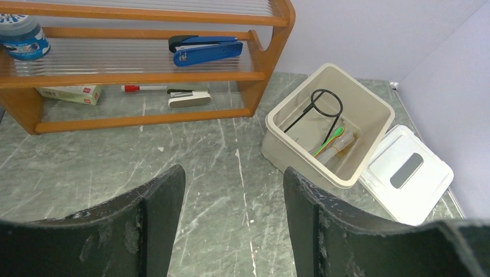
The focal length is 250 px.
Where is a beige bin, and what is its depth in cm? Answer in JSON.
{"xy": [368, 115], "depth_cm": 65.0}
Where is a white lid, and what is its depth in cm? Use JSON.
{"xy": [405, 167], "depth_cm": 69.0}
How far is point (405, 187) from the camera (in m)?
0.655
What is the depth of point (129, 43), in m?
0.509
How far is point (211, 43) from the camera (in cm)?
52.5
